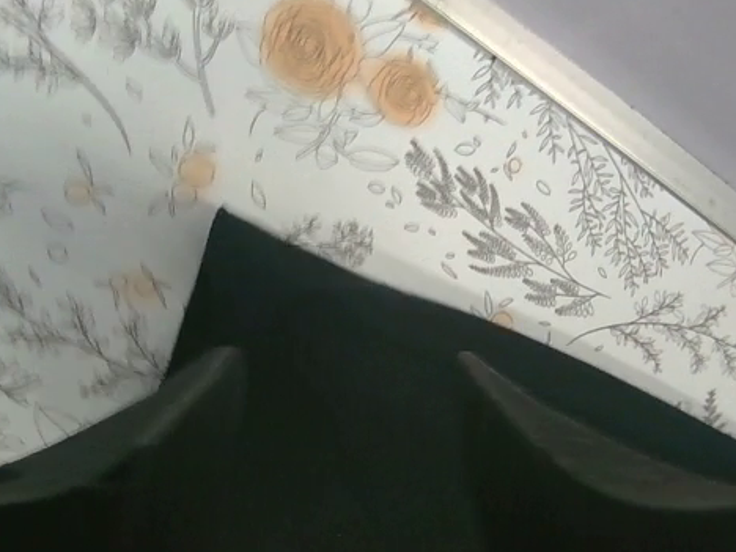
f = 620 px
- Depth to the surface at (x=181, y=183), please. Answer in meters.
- 0.226 m.
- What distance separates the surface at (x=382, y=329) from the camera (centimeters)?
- 24.2 cm.
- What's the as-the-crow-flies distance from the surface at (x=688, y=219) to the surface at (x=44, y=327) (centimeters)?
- 27.8 cm.
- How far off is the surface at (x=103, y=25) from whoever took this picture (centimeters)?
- 21.7 cm.
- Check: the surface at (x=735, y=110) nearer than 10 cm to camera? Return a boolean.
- False
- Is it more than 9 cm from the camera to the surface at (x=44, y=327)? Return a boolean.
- True
